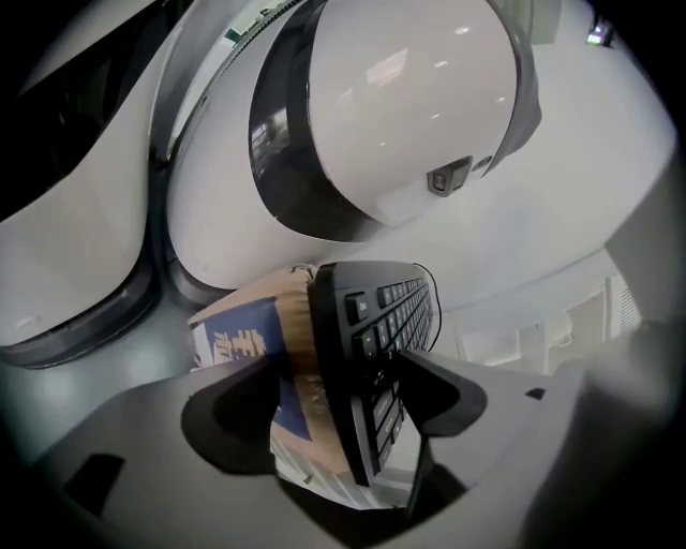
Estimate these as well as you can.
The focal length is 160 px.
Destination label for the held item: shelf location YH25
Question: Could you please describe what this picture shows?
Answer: A gripper is holding a black keyboard together with a brown package that has a blue printed panel, in front of large, glossy white rounded equipment with black trim.

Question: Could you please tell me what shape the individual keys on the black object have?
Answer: The keys are roughly rectangular with flat tops.

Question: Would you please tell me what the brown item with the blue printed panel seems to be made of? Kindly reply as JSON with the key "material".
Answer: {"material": "cardboard"}

Question: What's the camera depth reading for the surface at x=358, y=395 (centimeters)? Round it.
Answer: 8 centimeters.

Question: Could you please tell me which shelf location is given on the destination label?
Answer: Shelf location YH25

